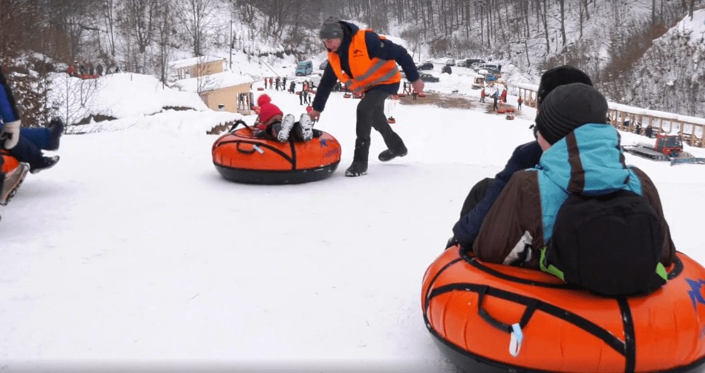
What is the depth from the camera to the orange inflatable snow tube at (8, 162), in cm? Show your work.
Edge pixels: (4, 149), (4, 173)
Actual size parallel to the image plane ≈ 15.8 cm
Size in the image = 173 - 149 = 24 px
Focal length ≈ 570 px
Distance from the camera = focal length × actual size / size in the image = 570 × 15.8 / 24 = 375.2 cm
